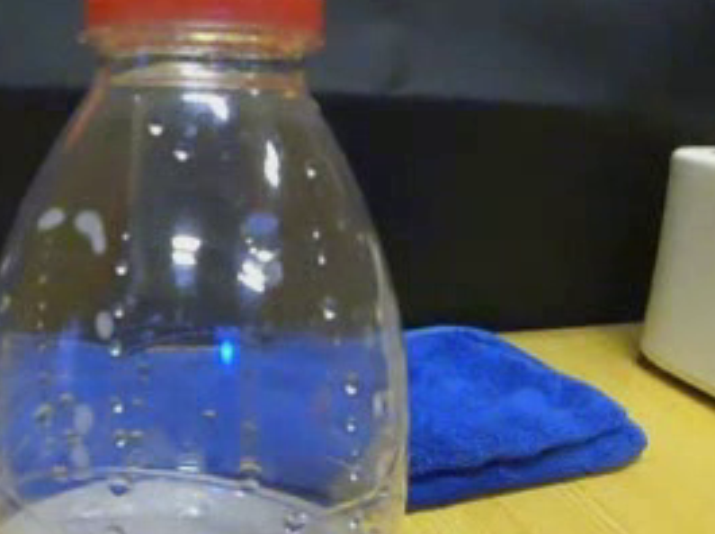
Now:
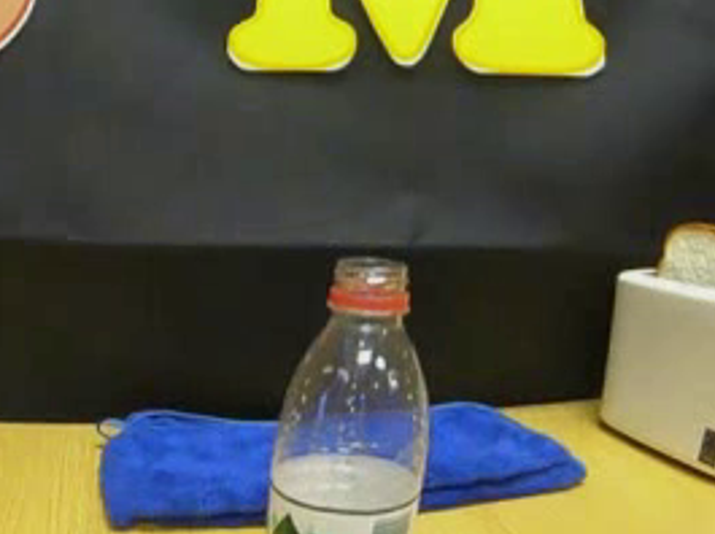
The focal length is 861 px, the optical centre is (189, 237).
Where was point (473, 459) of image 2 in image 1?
[483, 424]
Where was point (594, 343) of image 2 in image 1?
[637, 246]
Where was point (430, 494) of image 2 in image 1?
[420, 482]
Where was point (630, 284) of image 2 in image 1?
[692, 164]
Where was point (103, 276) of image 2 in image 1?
out of view
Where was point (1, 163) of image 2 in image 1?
out of view
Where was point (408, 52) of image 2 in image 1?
out of view
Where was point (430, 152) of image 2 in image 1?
out of view
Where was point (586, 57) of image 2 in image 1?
out of view
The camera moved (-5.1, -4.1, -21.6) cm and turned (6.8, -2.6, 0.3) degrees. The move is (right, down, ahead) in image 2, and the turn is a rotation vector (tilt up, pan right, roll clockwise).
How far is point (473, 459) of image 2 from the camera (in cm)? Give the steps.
In image 1: (483, 424)
Lens distortion: too large to triangulate
Depth: about 56.6 cm
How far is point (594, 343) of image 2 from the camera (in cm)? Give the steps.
In image 1: (637, 246)
Lens distortion: too large to triangulate
Depth: about 72.7 cm
